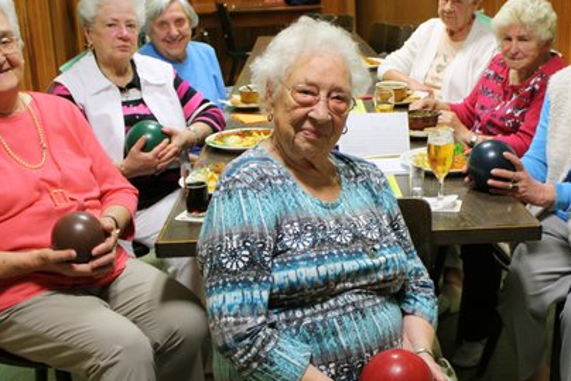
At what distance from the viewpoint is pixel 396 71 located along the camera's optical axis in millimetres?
3745

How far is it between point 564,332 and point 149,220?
4.59 feet

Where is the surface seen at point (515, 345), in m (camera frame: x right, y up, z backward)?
(0.72, -0.48, -2.44)

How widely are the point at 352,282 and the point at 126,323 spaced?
2.16 feet

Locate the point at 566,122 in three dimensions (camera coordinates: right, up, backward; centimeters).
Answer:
(87, 21, -241)

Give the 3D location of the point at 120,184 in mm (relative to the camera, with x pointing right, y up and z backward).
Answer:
(-491, 19, -2410)

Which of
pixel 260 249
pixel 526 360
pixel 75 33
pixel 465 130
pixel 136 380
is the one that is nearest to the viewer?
pixel 260 249

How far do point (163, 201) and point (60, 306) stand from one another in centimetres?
83

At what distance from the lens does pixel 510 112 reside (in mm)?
2775

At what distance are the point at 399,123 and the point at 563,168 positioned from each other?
535 millimetres

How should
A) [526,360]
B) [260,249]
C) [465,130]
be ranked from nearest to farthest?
[260,249]
[526,360]
[465,130]

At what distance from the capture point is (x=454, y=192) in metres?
2.22

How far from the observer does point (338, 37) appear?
1.83m

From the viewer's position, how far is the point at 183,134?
9.01ft

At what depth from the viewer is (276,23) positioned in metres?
7.63

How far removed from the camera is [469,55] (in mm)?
3415

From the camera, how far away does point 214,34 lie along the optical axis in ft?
26.5

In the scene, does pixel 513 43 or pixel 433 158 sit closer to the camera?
pixel 433 158

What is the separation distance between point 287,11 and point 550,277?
5.60m

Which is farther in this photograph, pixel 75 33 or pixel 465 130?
pixel 75 33

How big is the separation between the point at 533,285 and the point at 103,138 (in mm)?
1496

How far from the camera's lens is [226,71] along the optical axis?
26.3 feet

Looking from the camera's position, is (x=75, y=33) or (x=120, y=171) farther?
(x=75, y=33)
